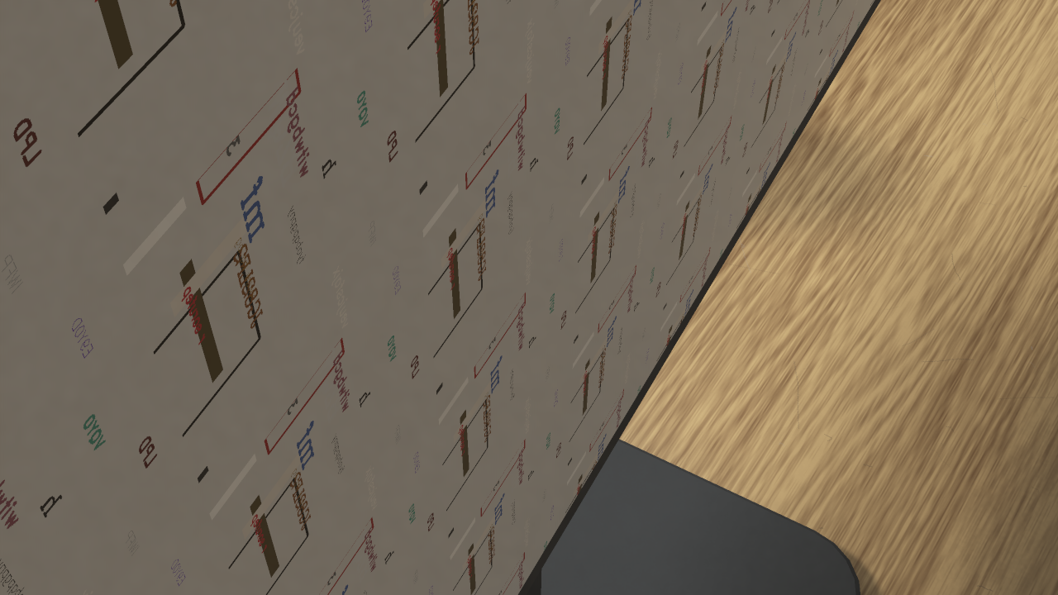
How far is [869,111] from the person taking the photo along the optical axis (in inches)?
26.34

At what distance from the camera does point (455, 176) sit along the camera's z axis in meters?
0.245

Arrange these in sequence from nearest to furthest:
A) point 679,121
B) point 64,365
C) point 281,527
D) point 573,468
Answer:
1. point 64,365
2. point 281,527
3. point 679,121
4. point 573,468

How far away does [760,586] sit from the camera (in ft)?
1.728

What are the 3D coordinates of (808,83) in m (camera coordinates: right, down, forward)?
(0.089, -0.068, 0.492)

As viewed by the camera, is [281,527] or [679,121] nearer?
[281,527]

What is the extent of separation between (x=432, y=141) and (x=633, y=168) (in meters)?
0.116

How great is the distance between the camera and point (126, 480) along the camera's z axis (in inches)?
7.36

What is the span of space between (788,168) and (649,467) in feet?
0.537

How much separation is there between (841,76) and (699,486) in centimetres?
22.5

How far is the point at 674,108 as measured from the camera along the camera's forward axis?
0.352m

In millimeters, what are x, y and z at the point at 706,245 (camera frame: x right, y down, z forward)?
(52, -15, 449)

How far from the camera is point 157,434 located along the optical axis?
7.45 inches

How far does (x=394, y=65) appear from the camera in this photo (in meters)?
0.208

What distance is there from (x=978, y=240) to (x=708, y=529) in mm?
181

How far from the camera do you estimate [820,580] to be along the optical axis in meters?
0.528

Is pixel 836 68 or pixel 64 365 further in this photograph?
pixel 836 68

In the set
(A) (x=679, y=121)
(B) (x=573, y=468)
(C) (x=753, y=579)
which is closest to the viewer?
(A) (x=679, y=121)

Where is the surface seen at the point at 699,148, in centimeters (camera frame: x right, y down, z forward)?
(4.3, -3.8, 39.1)

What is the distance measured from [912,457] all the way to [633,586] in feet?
0.394

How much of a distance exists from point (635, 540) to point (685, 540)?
1.8 centimetres

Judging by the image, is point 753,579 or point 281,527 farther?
point 753,579

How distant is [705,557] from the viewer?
0.533 metres
